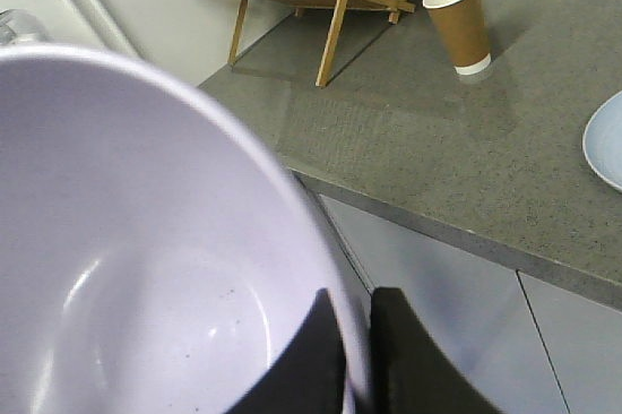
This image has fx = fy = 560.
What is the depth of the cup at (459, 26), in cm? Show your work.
Actual span ≈ 6.9 cm
Edge pixels: (438, 30), (483, 22)
Span in pixels = sqrt((483 - 438)^2 + (30 - 22)^2) = 46 px
Distance = focal length * actual span / span in pixels = 560 * 6.9 / 46 = 84.0 cm
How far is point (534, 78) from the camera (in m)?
0.825
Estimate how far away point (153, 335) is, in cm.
16.8
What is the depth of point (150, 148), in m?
0.152
